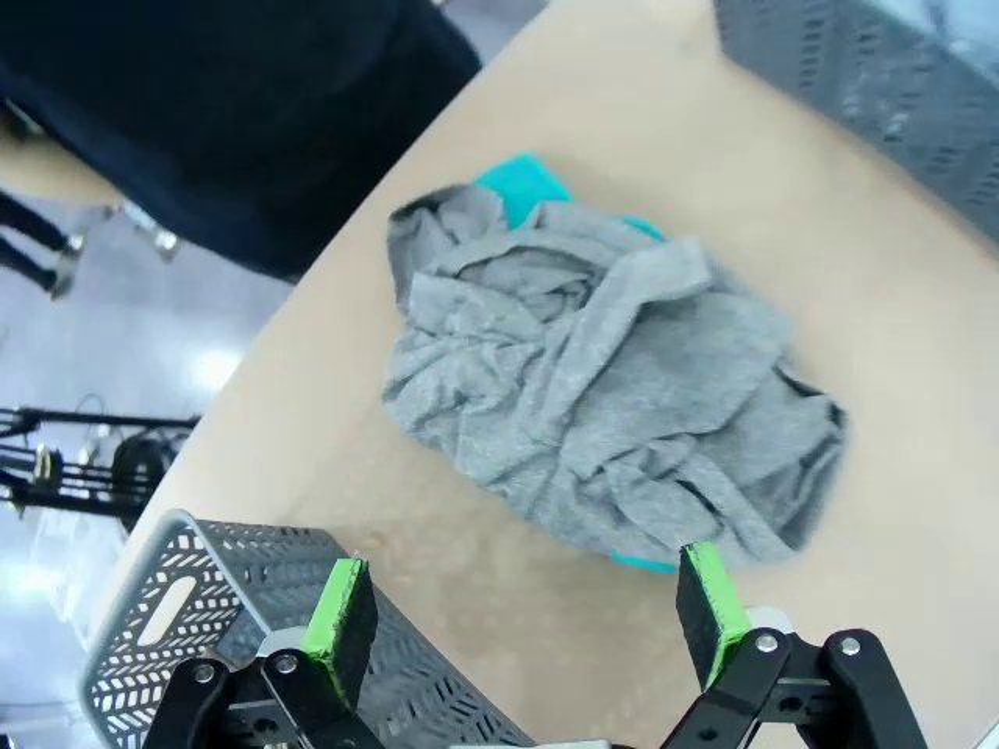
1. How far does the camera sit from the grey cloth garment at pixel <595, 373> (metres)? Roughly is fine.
approximately 0.25 metres
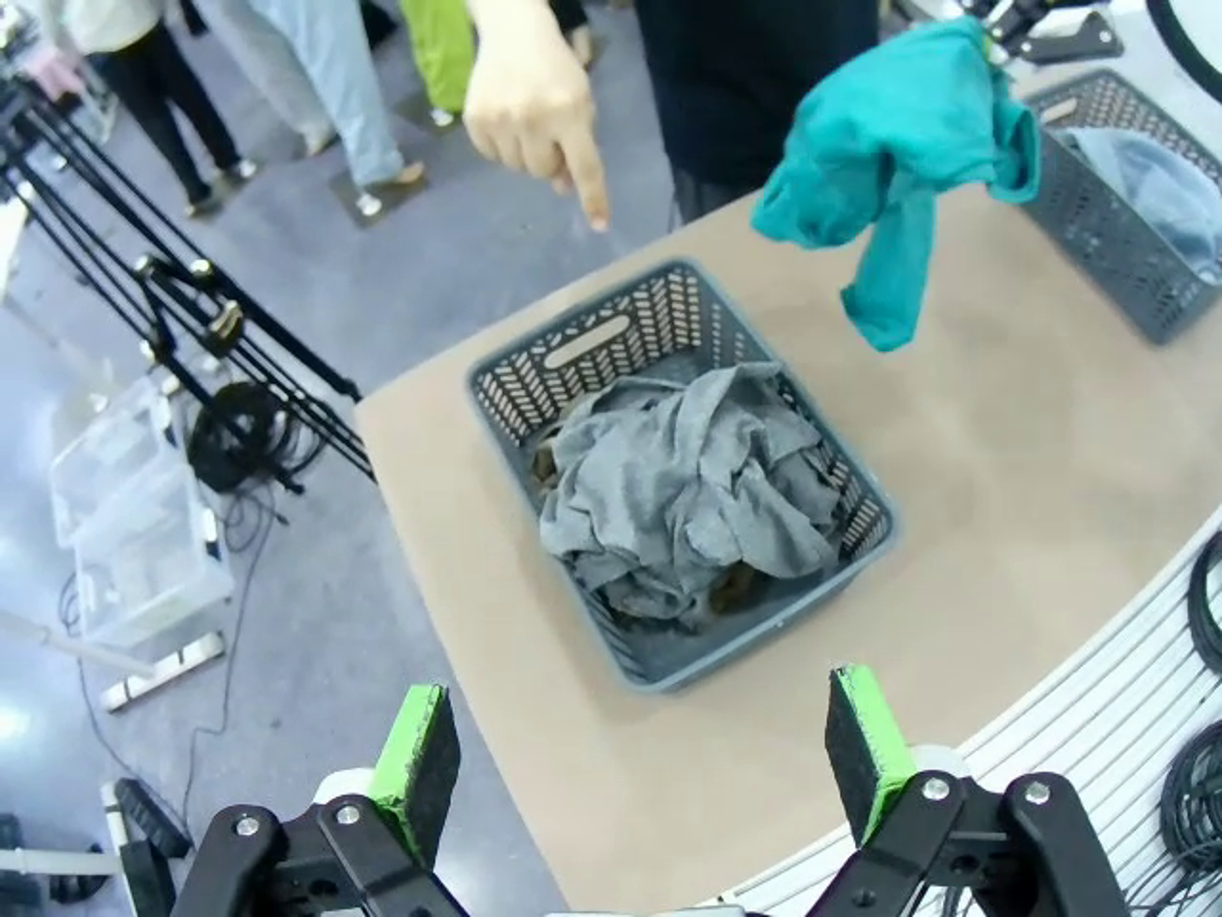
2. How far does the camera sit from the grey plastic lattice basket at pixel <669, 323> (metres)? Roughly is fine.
approximately 0.63 metres
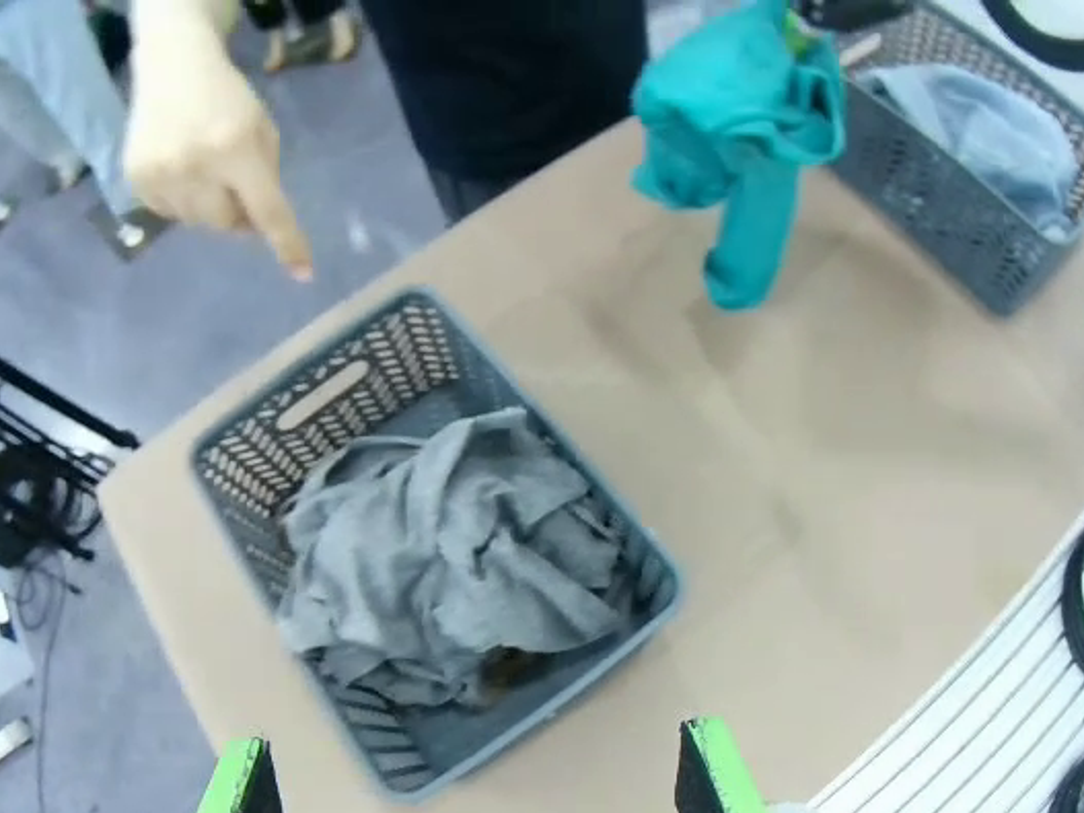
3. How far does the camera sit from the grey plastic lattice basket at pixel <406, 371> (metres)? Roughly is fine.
approximately 0.60 metres
